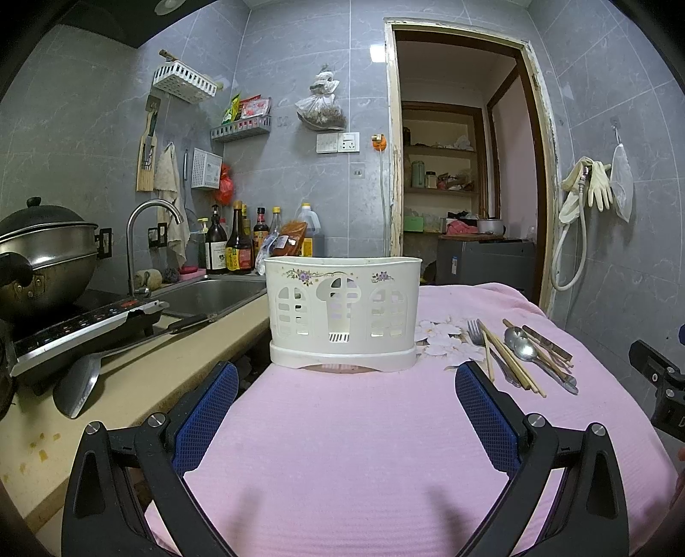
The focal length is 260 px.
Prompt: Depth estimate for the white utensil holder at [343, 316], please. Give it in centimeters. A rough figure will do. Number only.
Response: 29

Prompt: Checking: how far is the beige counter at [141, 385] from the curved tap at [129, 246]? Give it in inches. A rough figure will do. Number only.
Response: 18

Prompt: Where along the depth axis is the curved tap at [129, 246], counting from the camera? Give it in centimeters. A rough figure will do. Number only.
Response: 49

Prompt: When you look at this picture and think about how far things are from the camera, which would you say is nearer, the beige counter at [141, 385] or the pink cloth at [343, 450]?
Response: pink cloth

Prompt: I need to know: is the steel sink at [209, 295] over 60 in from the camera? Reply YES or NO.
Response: NO

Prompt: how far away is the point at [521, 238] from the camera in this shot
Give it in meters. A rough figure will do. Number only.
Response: 1.43

